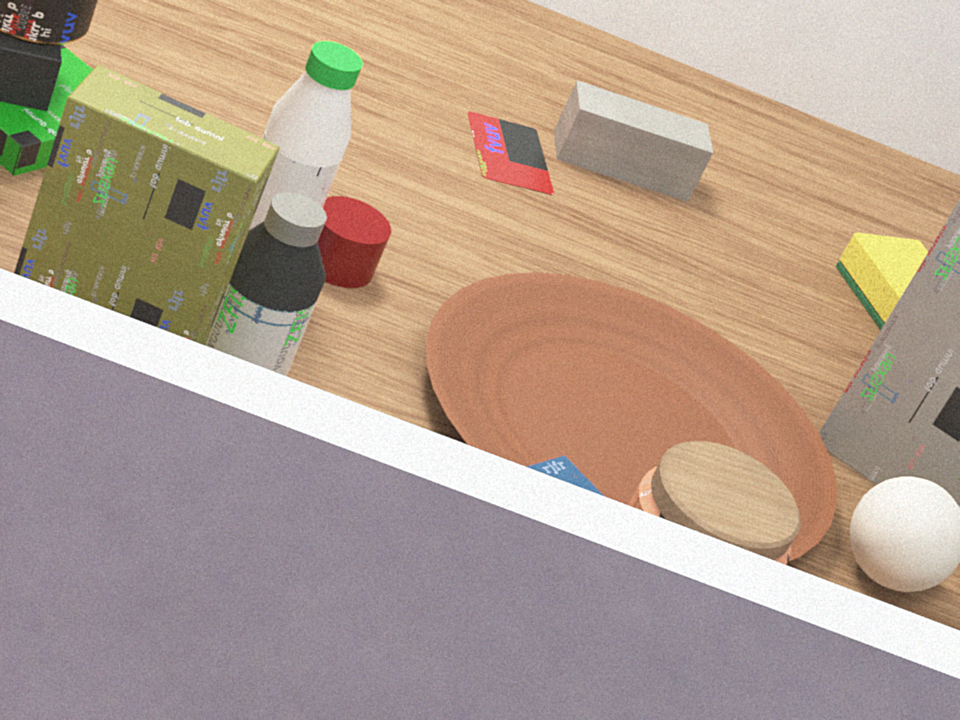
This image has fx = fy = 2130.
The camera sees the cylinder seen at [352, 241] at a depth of 1.269m.
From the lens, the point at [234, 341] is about 1.135m away.
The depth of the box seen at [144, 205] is 1.033m.
